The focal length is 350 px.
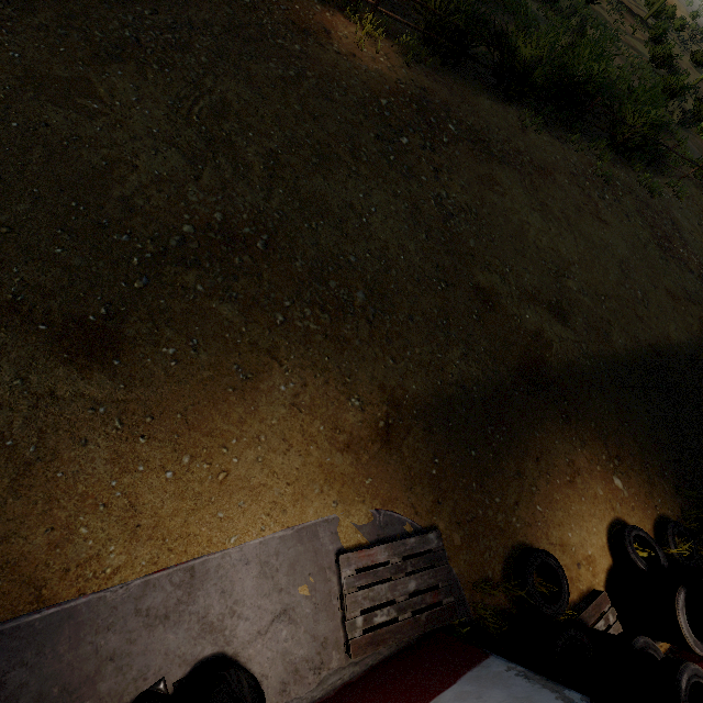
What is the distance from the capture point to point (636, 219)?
10758mm

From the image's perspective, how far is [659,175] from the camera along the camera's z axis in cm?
1437

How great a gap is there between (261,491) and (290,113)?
5567 mm

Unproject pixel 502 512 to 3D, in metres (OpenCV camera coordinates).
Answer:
(1.87, 1.99, 4.35)

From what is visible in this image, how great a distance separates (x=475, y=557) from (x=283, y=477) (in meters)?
2.41

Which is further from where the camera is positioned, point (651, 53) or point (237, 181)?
point (651, 53)

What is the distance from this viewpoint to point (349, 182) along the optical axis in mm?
5477

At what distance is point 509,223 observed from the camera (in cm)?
714

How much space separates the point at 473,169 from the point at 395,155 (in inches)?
83.5

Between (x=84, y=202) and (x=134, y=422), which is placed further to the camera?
(x=84, y=202)

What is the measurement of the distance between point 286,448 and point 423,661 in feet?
7.20

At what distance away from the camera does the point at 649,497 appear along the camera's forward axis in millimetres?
5746

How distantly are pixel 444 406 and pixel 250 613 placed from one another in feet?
9.96

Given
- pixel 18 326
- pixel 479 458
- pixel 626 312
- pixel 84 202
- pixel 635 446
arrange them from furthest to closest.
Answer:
pixel 626 312 → pixel 635 446 → pixel 479 458 → pixel 84 202 → pixel 18 326

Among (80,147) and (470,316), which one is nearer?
(80,147)

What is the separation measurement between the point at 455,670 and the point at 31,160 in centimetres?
613

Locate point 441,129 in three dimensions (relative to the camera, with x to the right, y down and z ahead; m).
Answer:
(1.91, -4.76, 7.52)

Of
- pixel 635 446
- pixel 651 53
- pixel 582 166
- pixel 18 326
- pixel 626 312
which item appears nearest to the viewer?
pixel 18 326

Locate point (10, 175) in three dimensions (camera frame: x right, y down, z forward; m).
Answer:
(-3.34, -1.73, 3.45)

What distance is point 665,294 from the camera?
908 cm

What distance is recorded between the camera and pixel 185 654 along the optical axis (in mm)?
2676

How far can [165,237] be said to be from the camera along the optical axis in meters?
3.87

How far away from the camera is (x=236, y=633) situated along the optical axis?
112 inches
